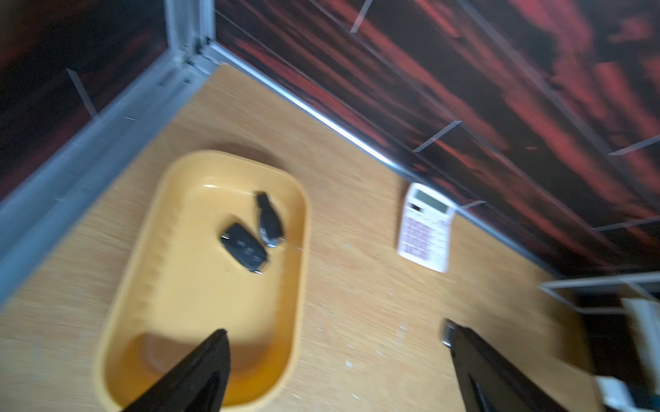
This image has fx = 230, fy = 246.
Numbering them 1 and 2 from the left in this photo, which gets number 1, the black key fob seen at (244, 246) or the white calculator?
Answer: the black key fob
If you scanned the image starting at its right edge, which would you reach last, the black key fob or the white calculator?
Answer: the black key fob
Stretching a string straight from the camera to each, which of the white calculator or the black key fob needs more string?
Answer: the white calculator
